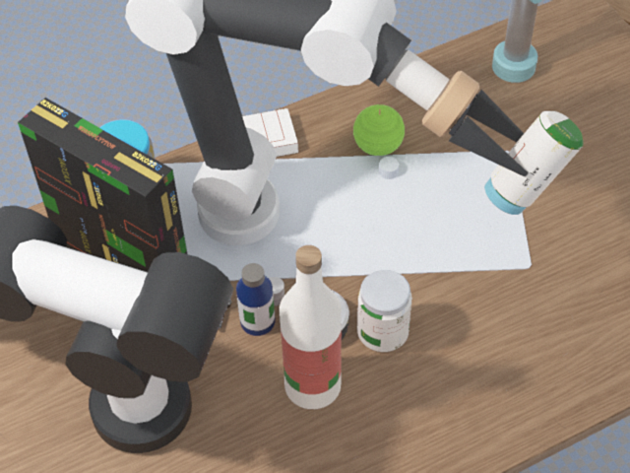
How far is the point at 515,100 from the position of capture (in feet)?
6.27

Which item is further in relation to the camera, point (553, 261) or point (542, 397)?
point (553, 261)

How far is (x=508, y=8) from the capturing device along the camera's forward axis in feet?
10.19

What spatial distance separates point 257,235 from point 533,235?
40.5 cm

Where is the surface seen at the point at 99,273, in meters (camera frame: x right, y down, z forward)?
(-0.253, 0.043, 1.400)

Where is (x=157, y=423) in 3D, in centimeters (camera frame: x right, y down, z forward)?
(-20.4, 24.1, 154.1)

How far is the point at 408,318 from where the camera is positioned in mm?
1599

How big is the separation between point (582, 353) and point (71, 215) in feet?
2.37

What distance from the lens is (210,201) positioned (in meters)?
1.69

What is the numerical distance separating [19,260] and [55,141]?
15.7 cm

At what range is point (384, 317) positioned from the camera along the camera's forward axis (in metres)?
1.57

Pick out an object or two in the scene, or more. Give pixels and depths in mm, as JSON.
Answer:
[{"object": "jar", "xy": [535, 159], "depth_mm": 1445}, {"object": "cap", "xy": [388, 168], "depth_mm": 1806}]

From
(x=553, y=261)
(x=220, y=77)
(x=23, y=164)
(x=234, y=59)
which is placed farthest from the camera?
(x=234, y=59)

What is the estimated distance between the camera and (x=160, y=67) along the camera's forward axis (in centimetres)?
299.7

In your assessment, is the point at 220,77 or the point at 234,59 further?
the point at 234,59

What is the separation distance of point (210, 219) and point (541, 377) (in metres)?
0.52

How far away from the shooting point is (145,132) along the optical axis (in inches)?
66.53

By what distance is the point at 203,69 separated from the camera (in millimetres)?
1505
